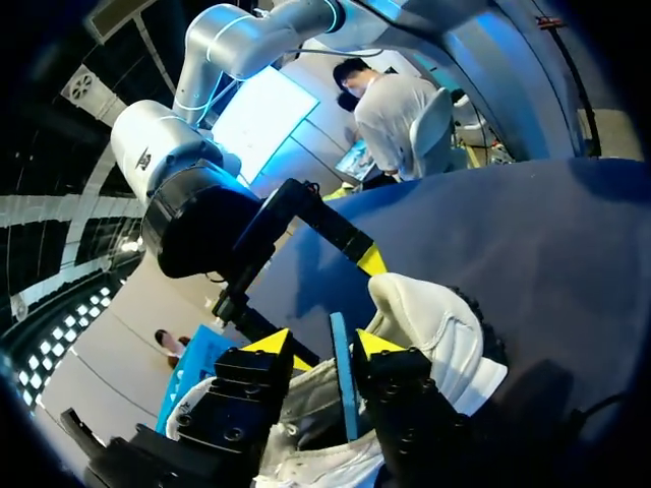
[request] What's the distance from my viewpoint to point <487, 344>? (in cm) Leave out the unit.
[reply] 12.6
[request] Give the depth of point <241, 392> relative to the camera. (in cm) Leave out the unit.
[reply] 6.3
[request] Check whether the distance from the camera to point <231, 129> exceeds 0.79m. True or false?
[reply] true
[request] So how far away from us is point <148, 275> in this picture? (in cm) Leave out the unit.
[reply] 202.5
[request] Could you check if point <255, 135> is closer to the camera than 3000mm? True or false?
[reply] true
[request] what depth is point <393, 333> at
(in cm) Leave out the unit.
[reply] 13.1
